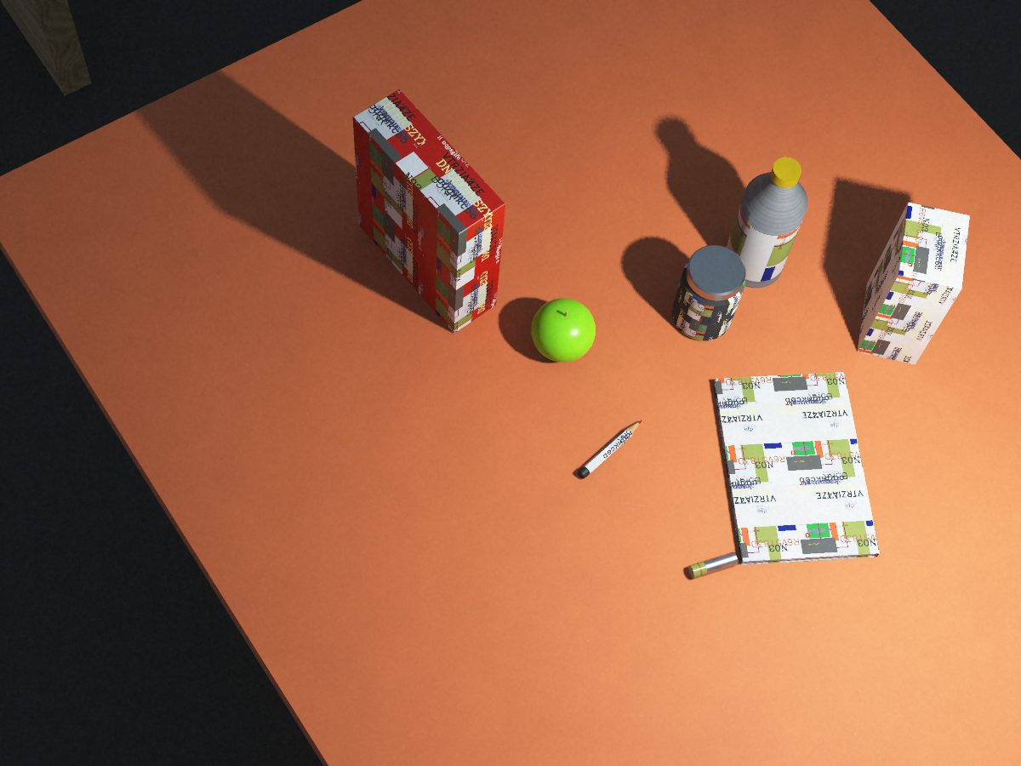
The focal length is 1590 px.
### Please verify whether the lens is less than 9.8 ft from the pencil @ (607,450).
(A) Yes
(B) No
(A)

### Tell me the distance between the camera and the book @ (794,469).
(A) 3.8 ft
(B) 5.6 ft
(B)

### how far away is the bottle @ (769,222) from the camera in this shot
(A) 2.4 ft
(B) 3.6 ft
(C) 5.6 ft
(C)

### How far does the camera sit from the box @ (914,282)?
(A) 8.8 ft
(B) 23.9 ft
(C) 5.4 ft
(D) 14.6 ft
(C)

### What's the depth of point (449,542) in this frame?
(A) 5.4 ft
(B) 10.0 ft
(A)

